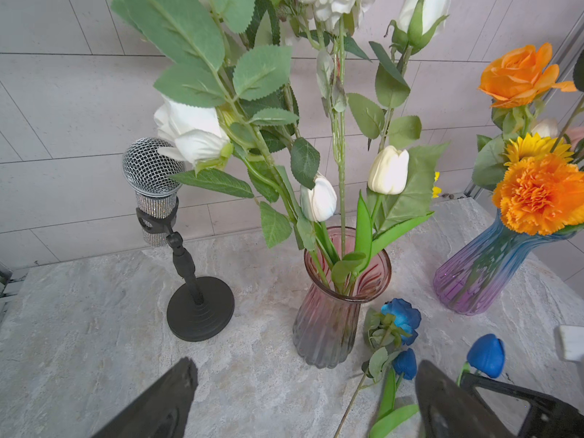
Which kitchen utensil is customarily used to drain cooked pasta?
A colander
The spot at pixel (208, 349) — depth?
16 in.
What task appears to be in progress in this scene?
The task appears to be arranging artificial flowers in vases.
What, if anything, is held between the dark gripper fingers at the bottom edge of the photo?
Nothing appears to be held
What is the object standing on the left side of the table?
A microphone on a black stand
